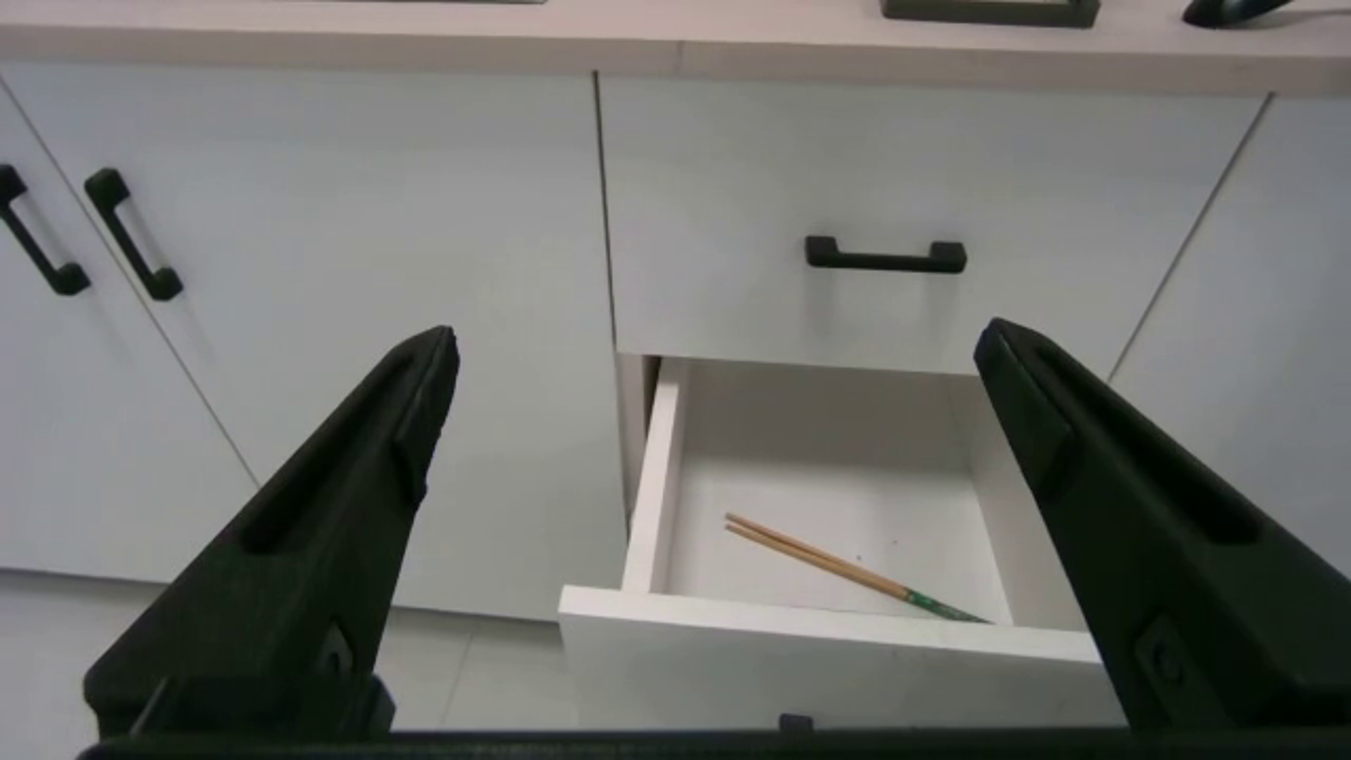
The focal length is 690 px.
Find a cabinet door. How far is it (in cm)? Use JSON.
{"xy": [319, 277], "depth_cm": 52.7}
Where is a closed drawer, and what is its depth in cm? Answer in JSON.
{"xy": [718, 191], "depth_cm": 44.8}
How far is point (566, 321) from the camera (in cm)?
53.0
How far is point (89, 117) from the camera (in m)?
0.460
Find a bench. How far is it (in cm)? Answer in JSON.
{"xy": [421, 32], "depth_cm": 38.6}
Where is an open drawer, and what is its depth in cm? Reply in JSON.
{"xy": [824, 625], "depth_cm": 38.7}
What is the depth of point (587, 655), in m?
0.409
